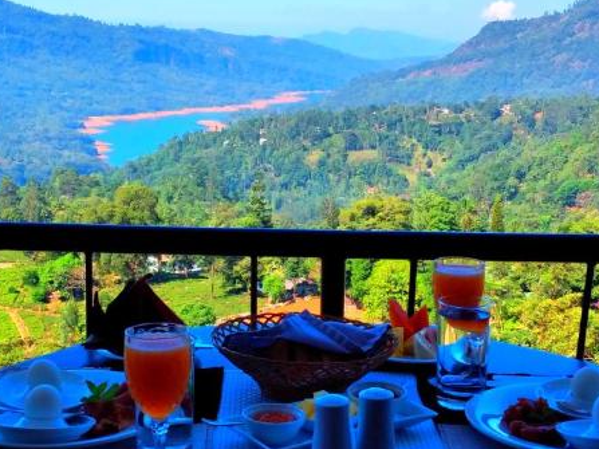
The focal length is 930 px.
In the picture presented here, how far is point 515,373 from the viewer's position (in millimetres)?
1613

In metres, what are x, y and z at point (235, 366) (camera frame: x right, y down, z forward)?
(-0.11, 0.24, 1.58)

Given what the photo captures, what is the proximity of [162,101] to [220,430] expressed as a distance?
4110 cm

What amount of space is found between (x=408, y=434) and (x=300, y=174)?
70.7ft

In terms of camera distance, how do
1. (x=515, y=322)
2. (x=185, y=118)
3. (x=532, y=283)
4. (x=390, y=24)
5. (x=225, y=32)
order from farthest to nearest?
(x=390, y=24) → (x=225, y=32) → (x=185, y=118) → (x=532, y=283) → (x=515, y=322)

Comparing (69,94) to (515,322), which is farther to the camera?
(69,94)

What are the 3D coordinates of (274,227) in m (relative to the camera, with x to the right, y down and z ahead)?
(-0.06, 0.01, 2.10)

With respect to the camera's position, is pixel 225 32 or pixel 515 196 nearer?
pixel 515 196

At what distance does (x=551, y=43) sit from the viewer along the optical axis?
31.9 meters

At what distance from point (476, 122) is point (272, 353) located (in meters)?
23.3

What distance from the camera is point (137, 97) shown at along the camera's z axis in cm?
4134

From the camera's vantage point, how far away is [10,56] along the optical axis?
139 feet

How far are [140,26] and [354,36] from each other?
55.4 feet

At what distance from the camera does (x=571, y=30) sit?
32.1 meters

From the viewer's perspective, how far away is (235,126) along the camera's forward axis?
2480 centimetres

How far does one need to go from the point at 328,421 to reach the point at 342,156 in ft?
74.0

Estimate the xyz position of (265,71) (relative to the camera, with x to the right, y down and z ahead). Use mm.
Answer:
(-1667, -7548, 46252)

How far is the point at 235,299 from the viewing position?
8275 mm

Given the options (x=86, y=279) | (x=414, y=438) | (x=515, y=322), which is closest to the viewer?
(x=414, y=438)

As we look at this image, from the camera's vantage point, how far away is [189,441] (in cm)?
120

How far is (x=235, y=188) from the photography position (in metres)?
21.2

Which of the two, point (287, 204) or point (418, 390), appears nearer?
point (418, 390)

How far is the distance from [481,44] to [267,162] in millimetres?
12728
